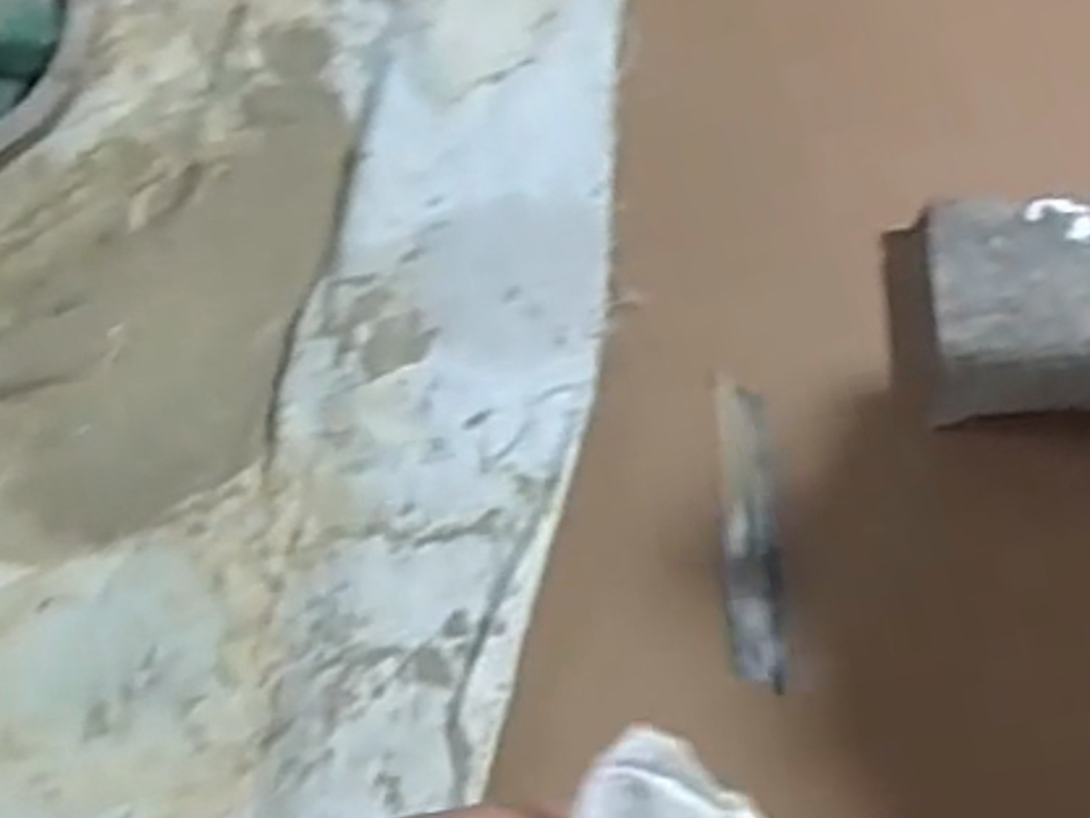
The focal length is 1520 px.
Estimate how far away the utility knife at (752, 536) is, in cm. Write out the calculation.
Opposite edges: (738, 382), (760, 685)
Physical size across the line of sight ≈ 9.5 cm
Apparent size = sqrt((760 - 738)^2 + (685 - 382)^2) = 304 px
Depth = focal length * physical size / apparent size = 1520 * 9.5 / 304 = 47.5 cm
